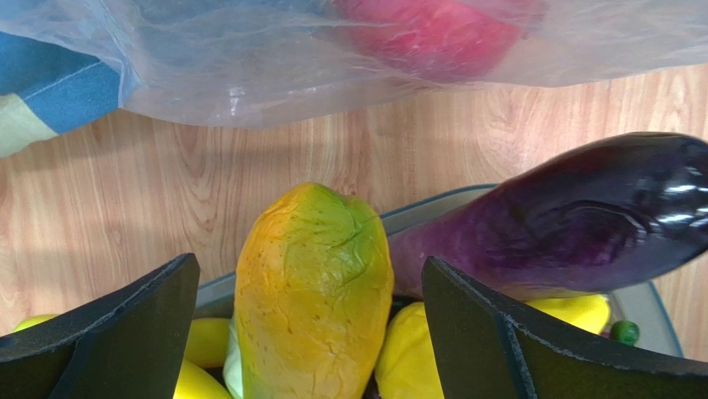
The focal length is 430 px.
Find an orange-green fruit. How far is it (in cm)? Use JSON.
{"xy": [311, 311], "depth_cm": 15.1}
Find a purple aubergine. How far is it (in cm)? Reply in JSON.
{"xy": [577, 222], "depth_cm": 12.5}
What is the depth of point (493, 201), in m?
0.15
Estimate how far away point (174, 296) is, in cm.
12.4
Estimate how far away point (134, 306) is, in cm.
9.8
